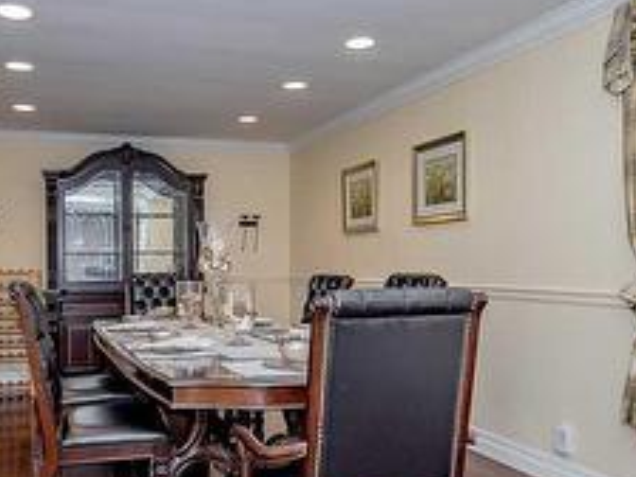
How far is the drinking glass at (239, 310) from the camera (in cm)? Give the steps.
Edges: (239, 283), (239, 331)
Real span ≈ 25.1 cm
Span in the image = 331 - 283 = 48 px
Focal length ≈ 680 px
Distance from the camera = focal length · real span / span in the image = 680 · 25.1 / 48 = 355.6 cm
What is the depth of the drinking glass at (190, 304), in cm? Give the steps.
Edges: (190, 279), (190, 320)
Real span ≈ 22.7 cm
Span in the image = 320 - 279 = 41 px
Distance from the camera = focal length · real span / span in the image = 680 · 22.7 / 41 = 376.5 cm
